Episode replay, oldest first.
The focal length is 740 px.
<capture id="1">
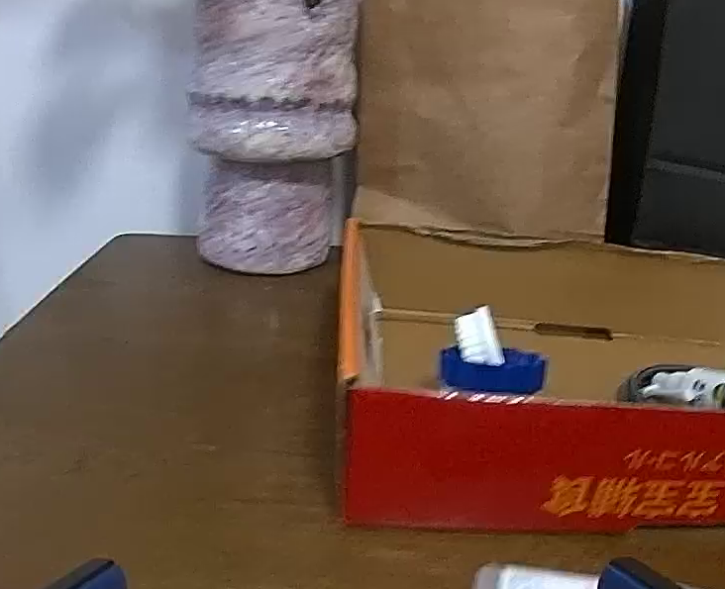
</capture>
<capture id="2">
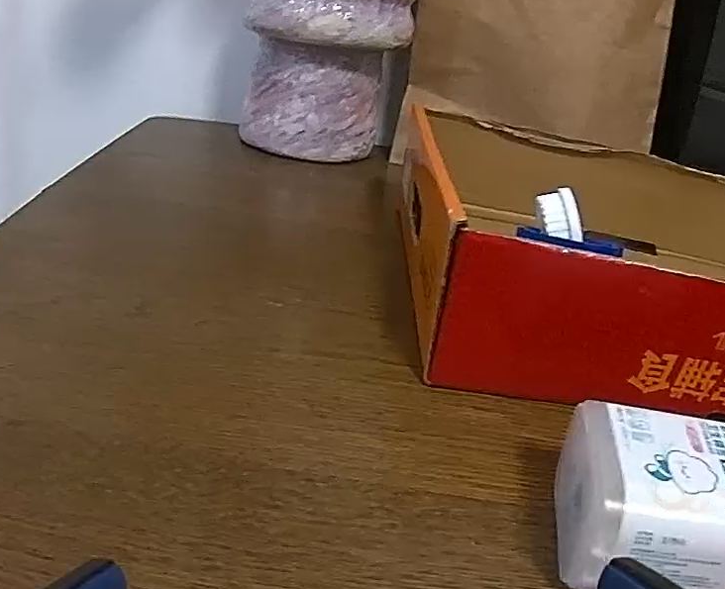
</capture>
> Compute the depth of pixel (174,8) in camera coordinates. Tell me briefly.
About 63.1 cm from the camera.
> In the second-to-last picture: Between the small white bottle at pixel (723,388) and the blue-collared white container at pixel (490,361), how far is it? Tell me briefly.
13.2 cm or so.
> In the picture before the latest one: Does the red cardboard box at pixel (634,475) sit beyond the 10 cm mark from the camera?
yes
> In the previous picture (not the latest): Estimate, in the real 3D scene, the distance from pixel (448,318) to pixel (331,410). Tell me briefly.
Close to 14.5 cm.
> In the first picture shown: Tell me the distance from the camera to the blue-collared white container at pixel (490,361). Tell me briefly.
Roughly 35.0 cm.
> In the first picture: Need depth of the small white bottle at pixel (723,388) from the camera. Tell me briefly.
It's roughly 35.8 cm from the lens.
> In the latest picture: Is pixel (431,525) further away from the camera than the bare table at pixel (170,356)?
no
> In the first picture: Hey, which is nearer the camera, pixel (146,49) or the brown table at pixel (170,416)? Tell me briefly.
Should be the brown table at pixel (170,416).
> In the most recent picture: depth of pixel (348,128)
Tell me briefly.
56.3 cm from the camera.
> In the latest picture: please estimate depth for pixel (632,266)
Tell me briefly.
27.3 cm.
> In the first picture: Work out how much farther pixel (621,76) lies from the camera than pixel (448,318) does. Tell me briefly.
Something like 8.3 cm.
